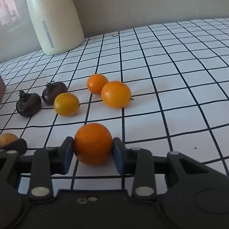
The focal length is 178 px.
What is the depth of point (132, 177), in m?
0.141
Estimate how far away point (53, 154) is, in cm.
9.9
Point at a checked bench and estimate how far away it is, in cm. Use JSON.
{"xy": [203, 85], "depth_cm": 20.8}
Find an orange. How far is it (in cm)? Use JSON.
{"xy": [92, 143], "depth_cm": 12.9}
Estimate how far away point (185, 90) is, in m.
0.213
